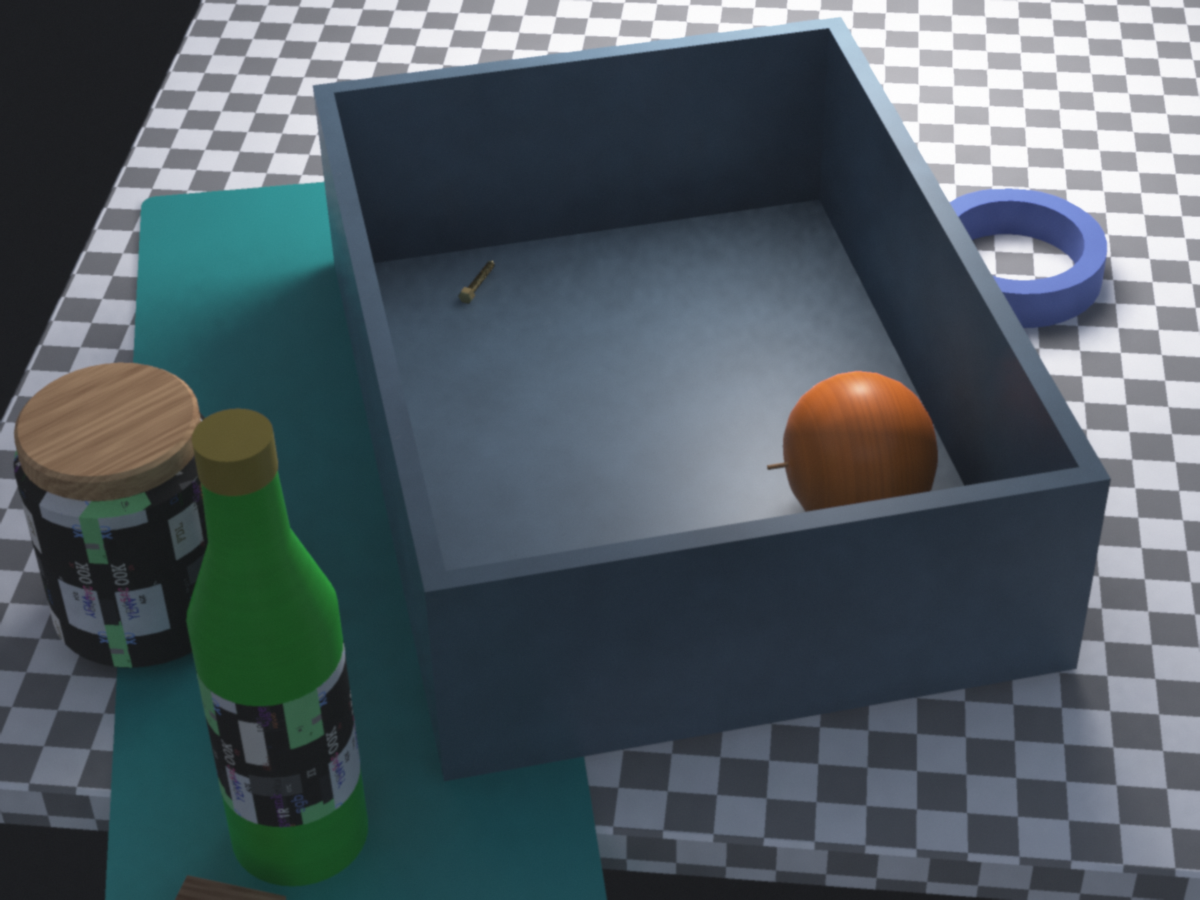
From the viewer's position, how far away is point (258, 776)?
0.904 meters

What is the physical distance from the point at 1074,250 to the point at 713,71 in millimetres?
232

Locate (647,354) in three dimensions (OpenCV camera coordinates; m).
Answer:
(0.026, -0.052, 1.214)

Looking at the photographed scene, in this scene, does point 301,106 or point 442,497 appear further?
point 301,106

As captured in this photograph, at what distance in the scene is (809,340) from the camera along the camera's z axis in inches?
48.04

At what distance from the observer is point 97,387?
1014 millimetres

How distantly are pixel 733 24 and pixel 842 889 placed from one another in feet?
3.063

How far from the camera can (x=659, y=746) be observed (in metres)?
1.008

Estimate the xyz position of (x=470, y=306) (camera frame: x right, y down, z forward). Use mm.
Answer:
(-73, -81, 1249)

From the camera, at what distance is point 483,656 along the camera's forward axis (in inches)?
37.26

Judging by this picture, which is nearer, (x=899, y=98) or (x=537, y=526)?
(x=537, y=526)

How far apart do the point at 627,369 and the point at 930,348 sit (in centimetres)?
16.6

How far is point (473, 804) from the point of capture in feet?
3.226

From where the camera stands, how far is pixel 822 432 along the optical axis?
1058 millimetres

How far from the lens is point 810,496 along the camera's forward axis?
107.1 centimetres

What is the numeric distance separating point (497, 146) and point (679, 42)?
117 millimetres
